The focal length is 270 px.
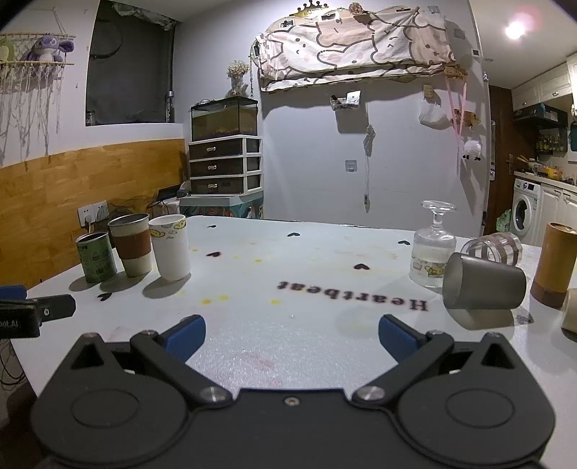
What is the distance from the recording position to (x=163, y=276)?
0.399 meters

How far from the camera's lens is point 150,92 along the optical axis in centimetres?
117.7

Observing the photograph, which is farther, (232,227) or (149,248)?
(232,227)

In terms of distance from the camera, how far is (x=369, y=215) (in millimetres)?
1201

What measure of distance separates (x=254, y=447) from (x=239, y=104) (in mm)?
1282

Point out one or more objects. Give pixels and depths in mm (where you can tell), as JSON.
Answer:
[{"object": "green cup", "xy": [96, 257], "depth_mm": 380}, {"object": "brown cylinder cup", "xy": [555, 265]}, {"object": "grey cup", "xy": [481, 286], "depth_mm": 260}, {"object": "white table", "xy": [306, 259], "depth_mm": 472}, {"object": "upturned stemmed glass", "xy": [432, 248]}]

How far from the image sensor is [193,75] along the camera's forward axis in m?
1.259

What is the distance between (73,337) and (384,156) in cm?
120.7

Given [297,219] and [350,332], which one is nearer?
[350,332]

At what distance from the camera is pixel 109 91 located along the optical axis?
92.1 centimetres

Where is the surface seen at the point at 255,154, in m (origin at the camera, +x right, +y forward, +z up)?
(-0.191, 1.217, 0.458)

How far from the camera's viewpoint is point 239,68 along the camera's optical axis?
42.24 inches

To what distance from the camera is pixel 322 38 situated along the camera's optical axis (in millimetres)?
951

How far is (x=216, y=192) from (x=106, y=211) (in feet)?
1.786

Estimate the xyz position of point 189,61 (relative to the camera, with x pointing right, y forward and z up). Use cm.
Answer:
(-63.8, 123.5, 114.6)

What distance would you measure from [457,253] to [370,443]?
312mm

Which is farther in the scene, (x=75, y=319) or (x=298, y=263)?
(x=298, y=263)

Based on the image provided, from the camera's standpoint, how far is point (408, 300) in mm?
330
